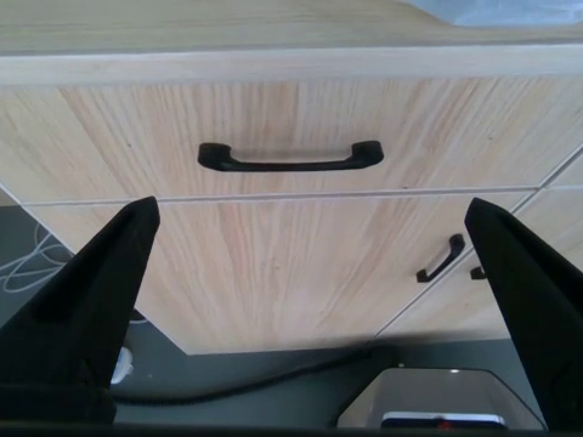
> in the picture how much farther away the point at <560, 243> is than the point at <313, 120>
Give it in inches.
Just about 8.4 inches.
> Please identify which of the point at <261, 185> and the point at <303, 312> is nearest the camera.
It looks like the point at <261, 185> is nearer.
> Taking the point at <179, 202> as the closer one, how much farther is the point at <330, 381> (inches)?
About 23.6 inches.
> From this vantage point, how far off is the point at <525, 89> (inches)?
10.0 inches from the camera.
